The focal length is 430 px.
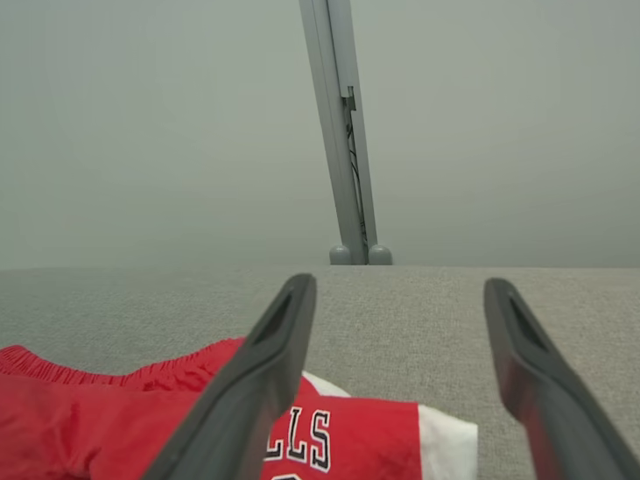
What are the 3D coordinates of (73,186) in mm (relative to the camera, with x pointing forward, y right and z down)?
(869, -441, -97)

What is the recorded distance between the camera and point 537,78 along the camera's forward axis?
53.0cm

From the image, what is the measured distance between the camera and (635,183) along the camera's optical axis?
0.541m

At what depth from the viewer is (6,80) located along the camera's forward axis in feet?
2.626

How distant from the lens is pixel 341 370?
292mm

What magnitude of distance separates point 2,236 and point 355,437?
41.92 inches

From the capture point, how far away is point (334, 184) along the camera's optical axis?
704 millimetres

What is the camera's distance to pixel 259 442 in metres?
0.073

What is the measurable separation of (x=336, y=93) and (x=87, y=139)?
449 mm

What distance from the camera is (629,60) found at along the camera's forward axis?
481 millimetres

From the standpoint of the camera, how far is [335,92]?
2.098ft

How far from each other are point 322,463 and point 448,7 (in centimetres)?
55.3

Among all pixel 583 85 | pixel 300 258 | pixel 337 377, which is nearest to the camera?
pixel 337 377

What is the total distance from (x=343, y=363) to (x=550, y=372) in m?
0.238

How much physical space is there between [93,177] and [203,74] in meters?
0.309

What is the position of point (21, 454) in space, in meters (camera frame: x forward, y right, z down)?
(0.219, -0.141, 0.102)

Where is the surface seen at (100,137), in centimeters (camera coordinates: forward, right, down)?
(79.8, -36.3, -17.0)

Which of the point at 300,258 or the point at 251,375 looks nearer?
the point at 251,375

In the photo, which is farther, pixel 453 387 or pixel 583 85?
pixel 583 85

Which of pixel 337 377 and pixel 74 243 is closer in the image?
pixel 337 377

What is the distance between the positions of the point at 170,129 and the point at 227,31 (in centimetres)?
18.8

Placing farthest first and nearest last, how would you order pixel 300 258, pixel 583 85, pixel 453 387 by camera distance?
pixel 300 258 → pixel 583 85 → pixel 453 387

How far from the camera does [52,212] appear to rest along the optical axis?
918 mm
